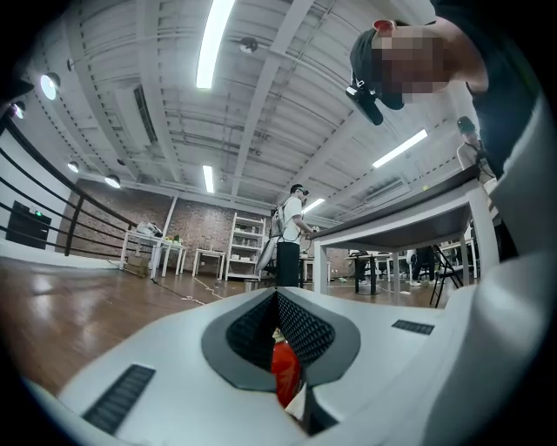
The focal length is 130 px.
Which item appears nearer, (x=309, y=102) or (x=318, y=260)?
(x=318, y=260)

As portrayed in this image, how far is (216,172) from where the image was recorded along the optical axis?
3.712 meters

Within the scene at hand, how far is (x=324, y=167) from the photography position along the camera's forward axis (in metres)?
3.275

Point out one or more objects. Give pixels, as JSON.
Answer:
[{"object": "extinguisher", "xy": [285, 371]}]

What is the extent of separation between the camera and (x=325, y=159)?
2646mm

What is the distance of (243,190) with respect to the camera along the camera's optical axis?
181.63 inches

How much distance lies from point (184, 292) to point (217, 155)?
10.265 ft

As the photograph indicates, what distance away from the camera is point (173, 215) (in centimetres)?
380.2

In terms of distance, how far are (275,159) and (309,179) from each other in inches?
50.17

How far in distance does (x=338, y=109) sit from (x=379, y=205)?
4122 millimetres

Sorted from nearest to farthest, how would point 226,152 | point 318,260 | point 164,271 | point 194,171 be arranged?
point 318,260 < point 164,271 < point 226,152 < point 194,171

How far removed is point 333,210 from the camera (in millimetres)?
5435

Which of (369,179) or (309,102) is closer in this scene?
(309,102)

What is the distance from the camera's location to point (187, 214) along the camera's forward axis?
4.014m

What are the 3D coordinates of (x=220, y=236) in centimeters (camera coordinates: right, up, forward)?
(-190.6, -53.6, 426.6)

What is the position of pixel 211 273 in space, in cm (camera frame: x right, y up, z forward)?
(-210.2, -171.1, 380.1)

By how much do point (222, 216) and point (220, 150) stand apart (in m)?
2.339

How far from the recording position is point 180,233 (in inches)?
148.00
